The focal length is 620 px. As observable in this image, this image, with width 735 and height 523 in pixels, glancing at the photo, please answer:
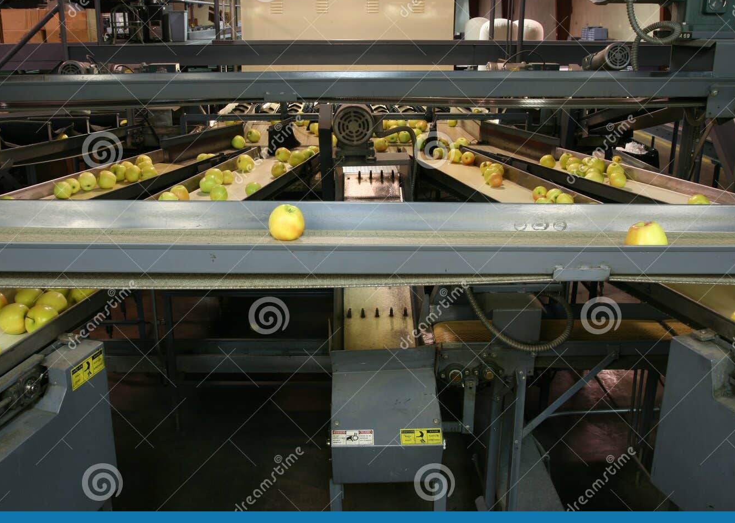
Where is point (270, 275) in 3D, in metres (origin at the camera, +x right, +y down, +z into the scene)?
(-0.29, 0.04, 1.83)

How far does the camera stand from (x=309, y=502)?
12.8ft

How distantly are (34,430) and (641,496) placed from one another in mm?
3639

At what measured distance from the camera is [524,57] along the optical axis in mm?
5143

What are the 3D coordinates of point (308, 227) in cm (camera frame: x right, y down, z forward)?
(-20, -12, 208)

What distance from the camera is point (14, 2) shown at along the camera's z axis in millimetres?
10129

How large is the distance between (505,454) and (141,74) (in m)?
2.63

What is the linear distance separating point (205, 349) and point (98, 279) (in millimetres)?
2446

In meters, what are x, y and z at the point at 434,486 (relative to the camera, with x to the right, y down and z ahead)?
(0.26, 0.89, 2.49)

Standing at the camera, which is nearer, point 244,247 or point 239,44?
point 244,247

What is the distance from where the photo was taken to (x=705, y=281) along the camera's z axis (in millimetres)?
1799

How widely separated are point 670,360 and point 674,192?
6.22 feet

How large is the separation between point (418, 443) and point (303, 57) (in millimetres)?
4119

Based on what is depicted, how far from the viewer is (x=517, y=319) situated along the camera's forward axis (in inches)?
111

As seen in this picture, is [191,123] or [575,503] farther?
[191,123]

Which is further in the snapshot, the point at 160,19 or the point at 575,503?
the point at 160,19

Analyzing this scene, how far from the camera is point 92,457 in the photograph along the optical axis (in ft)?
6.71

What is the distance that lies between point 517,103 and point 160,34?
632 centimetres

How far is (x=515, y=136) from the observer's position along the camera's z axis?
5.25 m

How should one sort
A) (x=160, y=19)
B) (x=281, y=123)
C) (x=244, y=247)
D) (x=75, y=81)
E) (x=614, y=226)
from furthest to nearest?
(x=160, y=19) → (x=281, y=123) → (x=75, y=81) → (x=614, y=226) → (x=244, y=247)

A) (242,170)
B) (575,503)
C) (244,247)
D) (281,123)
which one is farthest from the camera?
(281,123)

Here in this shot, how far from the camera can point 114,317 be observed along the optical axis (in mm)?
6406

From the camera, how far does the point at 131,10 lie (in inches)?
279
